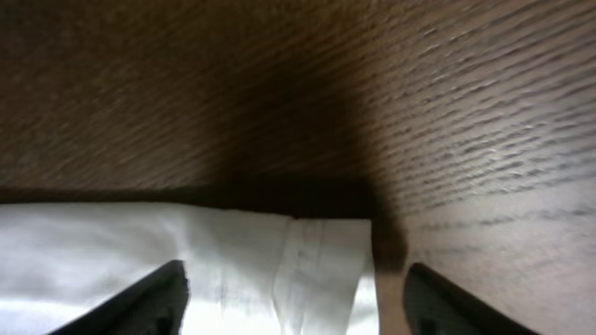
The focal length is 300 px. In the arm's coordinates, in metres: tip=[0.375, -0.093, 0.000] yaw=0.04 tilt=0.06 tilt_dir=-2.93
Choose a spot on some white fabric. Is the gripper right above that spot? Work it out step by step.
White fabric: pixel (277, 268)
Going straight down, the gripper lands at: (295, 270)
Error right in the image ≈ -0.006 m
Error up in the image ≈ -0.001 m
Image right, in the arm's axes = (cos(yaw), sin(yaw)) = (cos(0.04), sin(0.04)) = (0.999, 0.040)
Image up, in the arm's axes = (-sin(yaw), cos(yaw)) = (-0.040, 0.999)
Move = error right × image right + error up × image up = -0.006 × (0.999, 0.040) + (-0.001) × (-0.040, 0.999) = (-0.006, -0.001) m
New position = tip + move = (0.375, -0.093) + (-0.006, -0.001) = (0.369, -0.094) m
Distance to move = √((-0.006)² + (-0.001)²) = 0.006 m
Lined up (within 0.02 m)? 0.006 < 0.02, so yes
